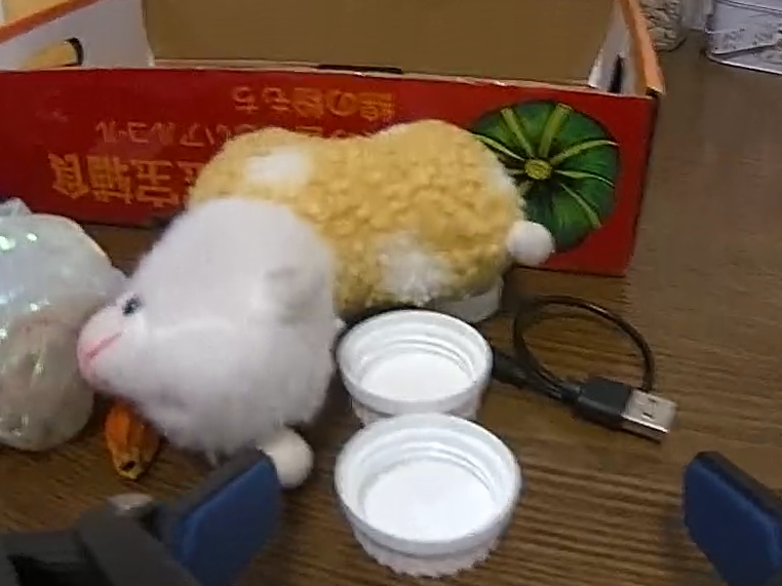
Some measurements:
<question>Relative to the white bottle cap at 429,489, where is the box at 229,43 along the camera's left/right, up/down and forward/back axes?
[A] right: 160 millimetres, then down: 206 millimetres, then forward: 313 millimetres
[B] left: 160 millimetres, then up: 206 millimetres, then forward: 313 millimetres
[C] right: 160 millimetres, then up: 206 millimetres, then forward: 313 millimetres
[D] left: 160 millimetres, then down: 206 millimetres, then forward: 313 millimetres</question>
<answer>[B] left: 160 millimetres, then up: 206 millimetres, then forward: 313 millimetres</answer>
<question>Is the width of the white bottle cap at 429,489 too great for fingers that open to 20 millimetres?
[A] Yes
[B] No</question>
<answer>[A] Yes</answer>
